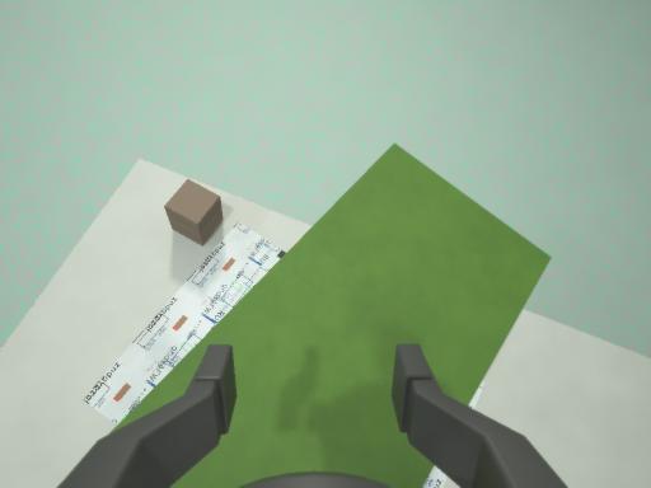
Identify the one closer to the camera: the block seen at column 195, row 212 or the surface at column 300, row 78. Looks like the block seen at column 195, row 212.
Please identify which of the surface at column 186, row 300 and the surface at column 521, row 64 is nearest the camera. The surface at column 186, row 300, by the look of it.
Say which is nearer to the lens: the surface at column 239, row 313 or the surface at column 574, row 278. That would be the surface at column 239, row 313.
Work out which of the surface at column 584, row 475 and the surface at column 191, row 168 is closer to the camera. The nearer one is the surface at column 584, row 475.
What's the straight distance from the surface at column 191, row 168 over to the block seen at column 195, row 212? Just about 89.6 cm.
